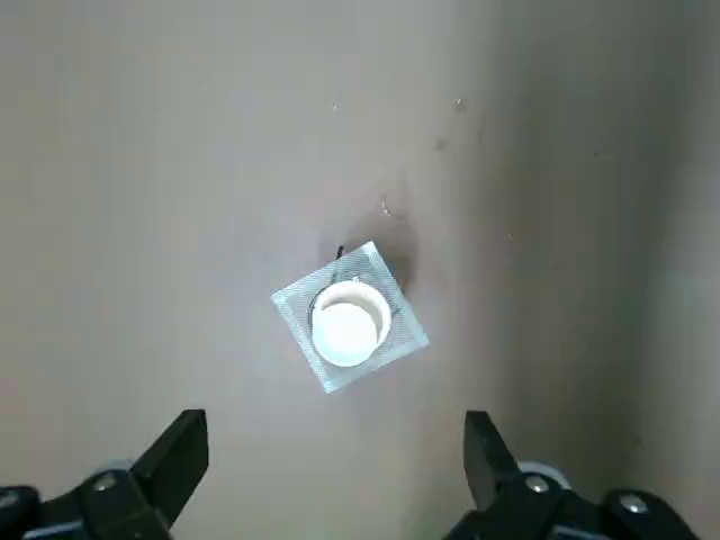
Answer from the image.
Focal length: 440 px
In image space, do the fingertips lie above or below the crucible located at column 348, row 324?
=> Below.
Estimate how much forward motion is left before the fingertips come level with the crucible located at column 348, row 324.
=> Approx. 28.9 cm.
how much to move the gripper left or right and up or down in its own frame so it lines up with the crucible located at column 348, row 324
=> Left by 1.1 cm, down by 3.5 cm.
